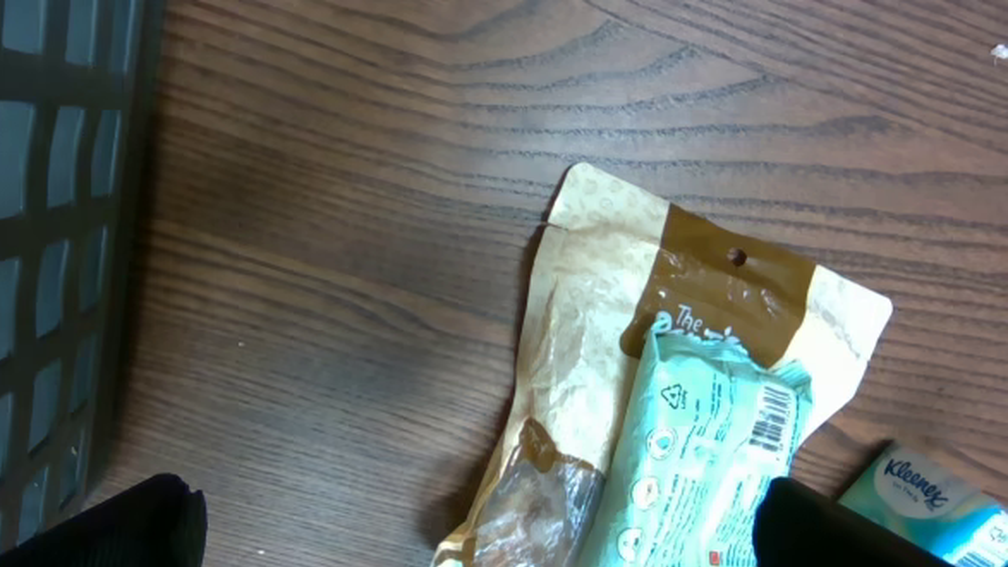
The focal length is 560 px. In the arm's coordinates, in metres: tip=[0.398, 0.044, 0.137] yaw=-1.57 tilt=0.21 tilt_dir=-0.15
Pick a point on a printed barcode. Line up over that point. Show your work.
Printed barcode: at (777, 401)
Spot straight below the gripper: (449, 305)
Offset right in the image ≈ 0.127 m
Offset up in the image ≈ -0.030 m
Image right, in the arm's axes = (cos(yaw), sin(yaw)) = (cos(-1.57), sin(-1.57)) = (0.001, -1.000)
Image up, in the arm's axes = (-sin(yaw), cos(yaw)) = (1.000, 0.001)
Move = offset right · image right + offset up · image up = 0.127 · (0.001, -1.000) + (-0.030) · (1.000, 0.001) = (-0.030, -0.127) m
Goal = tip + move = (0.398, 0.044) + (-0.030, -0.127) = (0.368, -0.083) m
Distance to move = √((-0.030)² + (-0.127)²) = 0.130 m
Already lined up (within 0.02 m)? 0.130 ≥ 0.02, so no
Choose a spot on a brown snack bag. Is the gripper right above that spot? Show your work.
Brown snack bag: at (639, 268)
Spot straight below the gripper: (449, 305)
Offset right in the image ≈ 0.073 m
Offset up in the image ≈ 0.019 m
Image right, in the arm's axes = (cos(yaw), sin(yaw)) = (cos(-1.57), sin(-1.57)) = (0.001, -1.000)
Image up, in the arm's axes = (-sin(yaw), cos(yaw)) = (1.000, 0.001)
Move = offset right · image right + offset up · image up = 0.073 · (0.001, -1.000) + 0.019 · (1.000, 0.001) = (0.019, -0.073) m
Goal = tip + move = (0.398, 0.044) + (0.019, -0.073) = (0.417, -0.029) m
Distance to move = √(0.019² + (-0.073)²) = 0.075 m
Lined up (within 0.02 m)? 0.075 ≥ 0.02, so no
